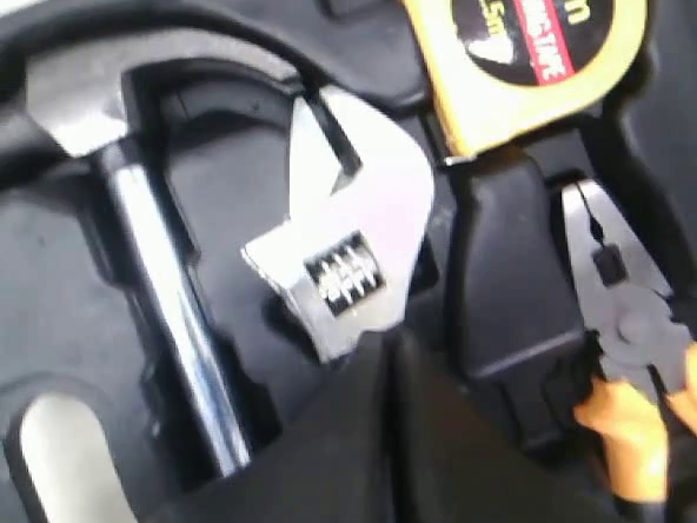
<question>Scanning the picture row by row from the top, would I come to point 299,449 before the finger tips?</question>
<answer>No.</answer>
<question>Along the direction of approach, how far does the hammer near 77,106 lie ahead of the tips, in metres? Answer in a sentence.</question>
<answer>In the gripper's forward direction, the gap from the tips to the hammer near 77,106 measures 0.039 metres.</answer>
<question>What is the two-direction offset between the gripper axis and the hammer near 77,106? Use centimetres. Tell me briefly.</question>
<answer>Shift 7.1 centimetres to the left and 5.2 centimetres up.</answer>
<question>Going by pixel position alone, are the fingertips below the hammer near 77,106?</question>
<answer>Yes.</answer>
